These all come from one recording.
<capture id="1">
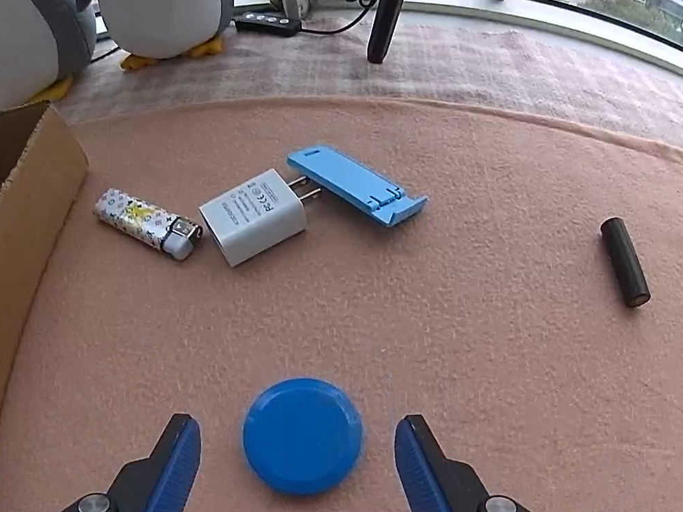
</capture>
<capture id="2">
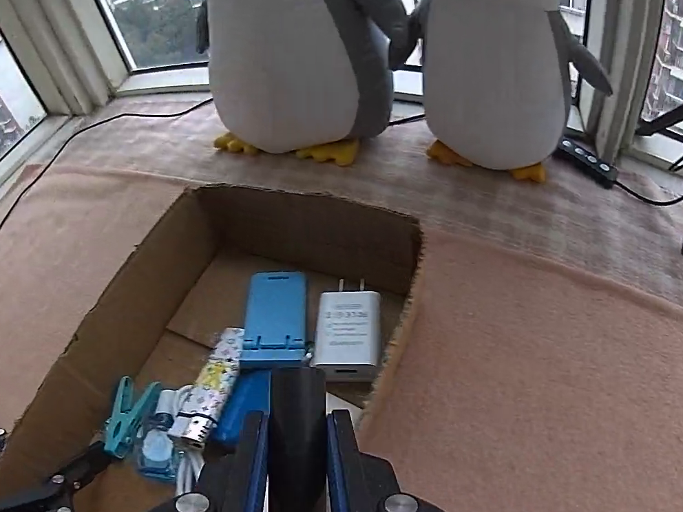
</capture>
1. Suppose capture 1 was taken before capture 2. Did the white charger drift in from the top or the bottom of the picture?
the top
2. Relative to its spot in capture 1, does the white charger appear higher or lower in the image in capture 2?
lower
